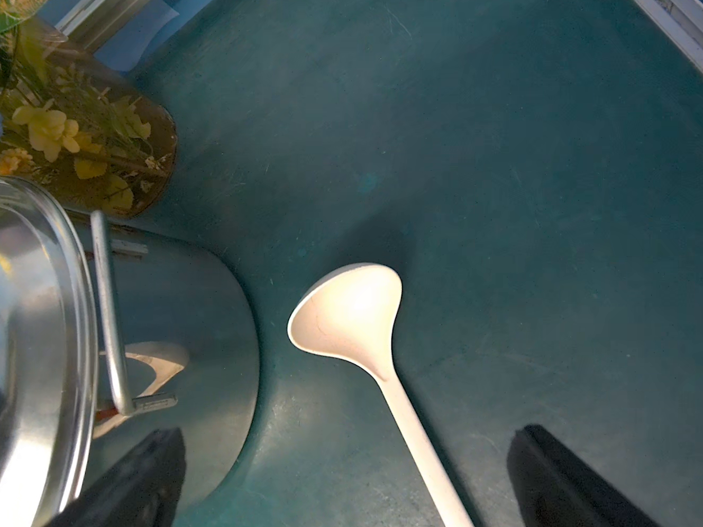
1. 30 cm forward along the gripper axis — would that still leave it short of the spoon?
A: Yes
B: No
B
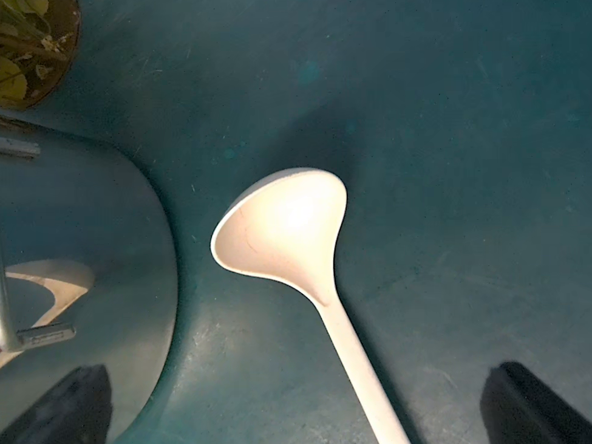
2. 30 cm forward along the gripper axis — would that still leave it short of the spoon?
A: Yes
B: No
B
